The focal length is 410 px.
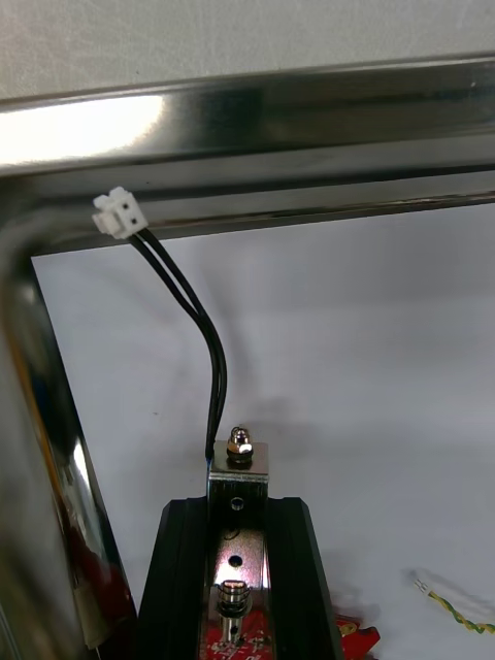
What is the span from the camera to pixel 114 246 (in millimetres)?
97

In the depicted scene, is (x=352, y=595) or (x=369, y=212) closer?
(x=369, y=212)

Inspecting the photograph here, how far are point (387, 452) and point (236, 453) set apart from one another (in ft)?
0.161

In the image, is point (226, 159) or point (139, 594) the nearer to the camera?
point (226, 159)

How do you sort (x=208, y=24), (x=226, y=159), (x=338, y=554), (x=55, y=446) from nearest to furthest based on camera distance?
(x=226, y=159) < (x=208, y=24) < (x=55, y=446) < (x=338, y=554)

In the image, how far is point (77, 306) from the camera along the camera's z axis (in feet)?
0.333

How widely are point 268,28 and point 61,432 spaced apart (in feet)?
0.362

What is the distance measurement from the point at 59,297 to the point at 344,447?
8.8 cm

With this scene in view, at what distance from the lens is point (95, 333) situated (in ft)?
0.341

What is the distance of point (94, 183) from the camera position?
0.230ft

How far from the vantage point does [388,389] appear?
11.1 cm

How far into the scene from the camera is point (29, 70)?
0.087m

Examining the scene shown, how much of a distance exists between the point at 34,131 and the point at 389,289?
84mm

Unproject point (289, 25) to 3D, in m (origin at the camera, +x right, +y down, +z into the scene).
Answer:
(0.011, -0.063, 0.086)

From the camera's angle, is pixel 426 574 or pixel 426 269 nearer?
pixel 426 269

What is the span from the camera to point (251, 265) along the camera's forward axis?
0.100 meters

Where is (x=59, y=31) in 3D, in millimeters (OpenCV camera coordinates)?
(-38, -61, 85)

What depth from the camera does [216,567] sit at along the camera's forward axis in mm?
95

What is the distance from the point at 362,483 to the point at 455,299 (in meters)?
0.060

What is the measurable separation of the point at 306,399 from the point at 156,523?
0.061 metres

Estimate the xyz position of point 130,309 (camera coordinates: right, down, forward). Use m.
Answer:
(-0.027, -0.003, 0.102)

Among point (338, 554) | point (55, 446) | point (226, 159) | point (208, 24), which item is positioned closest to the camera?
point (226, 159)

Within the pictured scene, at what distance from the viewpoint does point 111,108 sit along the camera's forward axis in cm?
6.2
